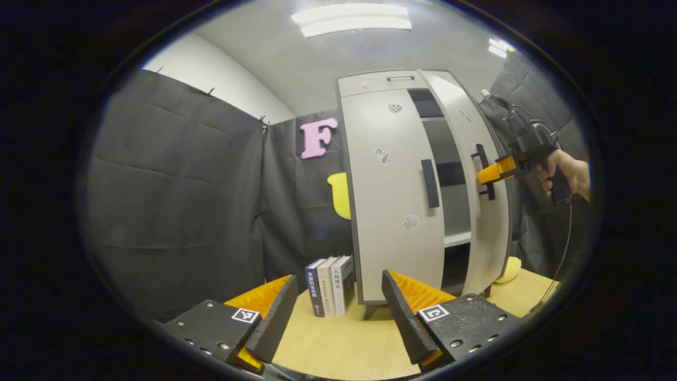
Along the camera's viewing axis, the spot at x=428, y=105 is 46cm out.
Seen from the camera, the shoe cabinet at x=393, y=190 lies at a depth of 47cm.
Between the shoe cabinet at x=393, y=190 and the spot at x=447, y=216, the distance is 41cm.
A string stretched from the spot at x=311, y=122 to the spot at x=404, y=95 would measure 88cm.
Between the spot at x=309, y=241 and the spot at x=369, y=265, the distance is 66cm.
